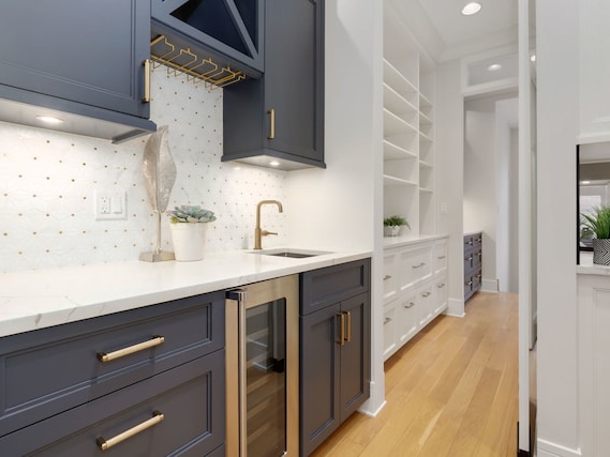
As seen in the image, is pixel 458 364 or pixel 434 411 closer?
pixel 434 411

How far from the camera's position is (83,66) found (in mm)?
1032

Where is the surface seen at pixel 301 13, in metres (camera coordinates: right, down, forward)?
(-0.02, -1.24, 1.88)

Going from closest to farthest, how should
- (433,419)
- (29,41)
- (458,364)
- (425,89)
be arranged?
(29,41) → (433,419) → (458,364) → (425,89)

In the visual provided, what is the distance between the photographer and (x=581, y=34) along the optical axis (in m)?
1.40

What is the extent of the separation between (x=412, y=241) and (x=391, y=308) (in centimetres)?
61

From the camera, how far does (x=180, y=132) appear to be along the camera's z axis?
165cm

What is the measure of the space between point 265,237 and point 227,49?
1.08m

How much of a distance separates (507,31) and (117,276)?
4.05 metres

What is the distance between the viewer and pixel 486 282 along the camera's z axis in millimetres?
4910

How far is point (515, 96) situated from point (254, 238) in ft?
11.4

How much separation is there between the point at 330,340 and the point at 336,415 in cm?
38

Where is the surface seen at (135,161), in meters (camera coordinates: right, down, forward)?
(-0.77, -0.31, 1.48)

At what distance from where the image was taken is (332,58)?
2.06 m

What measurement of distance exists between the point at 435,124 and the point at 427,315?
7.08ft

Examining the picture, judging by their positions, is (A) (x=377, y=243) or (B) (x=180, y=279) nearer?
(B) (x=180, y=279)

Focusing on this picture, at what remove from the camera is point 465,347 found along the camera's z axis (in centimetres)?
285

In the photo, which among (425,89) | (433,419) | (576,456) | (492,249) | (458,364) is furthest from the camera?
(492,249)

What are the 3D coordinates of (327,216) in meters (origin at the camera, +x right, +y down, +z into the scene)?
(0.14, -0.07, 2.06)

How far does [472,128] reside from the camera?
16.3 ft

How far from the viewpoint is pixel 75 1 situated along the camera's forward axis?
102 cm

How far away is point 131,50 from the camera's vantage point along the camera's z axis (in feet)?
3.78

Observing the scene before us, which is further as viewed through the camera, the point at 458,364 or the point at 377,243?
the point at 458,364
